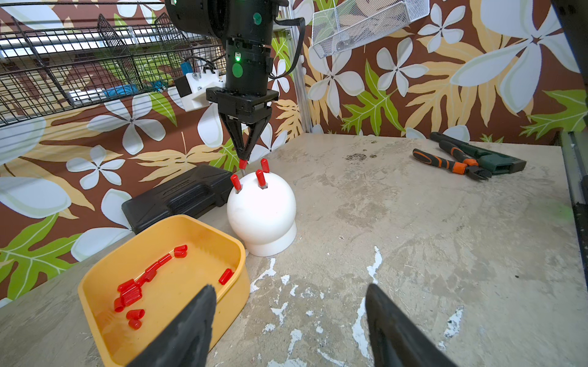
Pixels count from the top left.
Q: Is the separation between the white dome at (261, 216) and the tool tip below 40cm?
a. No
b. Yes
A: b
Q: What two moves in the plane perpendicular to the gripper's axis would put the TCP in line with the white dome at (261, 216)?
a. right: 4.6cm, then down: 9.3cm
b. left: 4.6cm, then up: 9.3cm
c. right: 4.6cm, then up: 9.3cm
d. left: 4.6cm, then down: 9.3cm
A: d
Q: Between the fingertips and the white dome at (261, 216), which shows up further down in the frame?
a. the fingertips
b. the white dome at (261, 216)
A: a
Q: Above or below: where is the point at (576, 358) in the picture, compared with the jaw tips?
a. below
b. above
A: a
